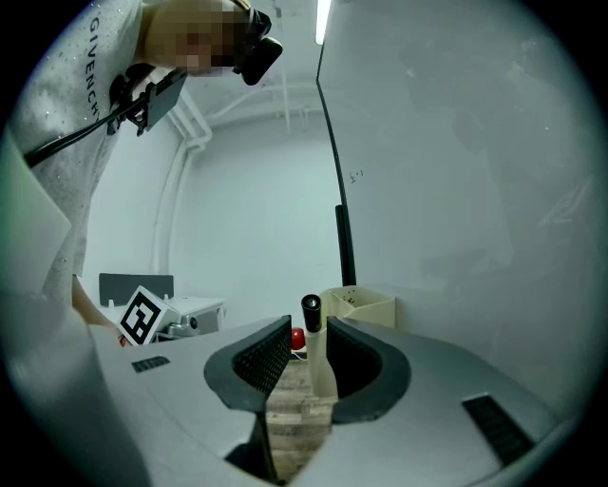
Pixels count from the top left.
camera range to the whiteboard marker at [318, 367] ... 0.13m
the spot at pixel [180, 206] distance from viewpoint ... 1.59m
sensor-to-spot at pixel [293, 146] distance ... 1.76m
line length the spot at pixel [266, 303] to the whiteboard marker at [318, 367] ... 1.56m
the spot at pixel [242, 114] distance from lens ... 1.63m
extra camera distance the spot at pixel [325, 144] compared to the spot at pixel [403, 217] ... 1.63m
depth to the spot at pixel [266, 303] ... 1.52m
